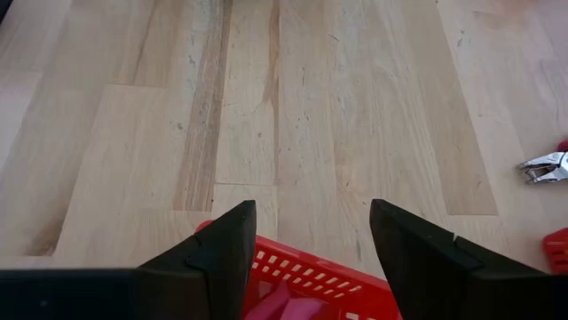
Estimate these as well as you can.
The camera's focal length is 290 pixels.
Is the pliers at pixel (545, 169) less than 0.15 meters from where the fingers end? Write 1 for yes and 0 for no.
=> 0
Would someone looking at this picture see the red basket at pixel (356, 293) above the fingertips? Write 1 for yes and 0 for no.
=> 0
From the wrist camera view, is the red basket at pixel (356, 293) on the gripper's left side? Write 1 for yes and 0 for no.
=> 0
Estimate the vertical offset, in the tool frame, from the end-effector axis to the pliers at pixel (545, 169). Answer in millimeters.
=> down: 39
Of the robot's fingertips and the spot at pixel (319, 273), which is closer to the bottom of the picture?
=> the spot at pixel (319, 273)
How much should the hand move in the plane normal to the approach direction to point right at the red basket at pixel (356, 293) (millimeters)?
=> right: 29; down: 69
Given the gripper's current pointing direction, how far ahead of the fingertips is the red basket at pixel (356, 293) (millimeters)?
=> 27
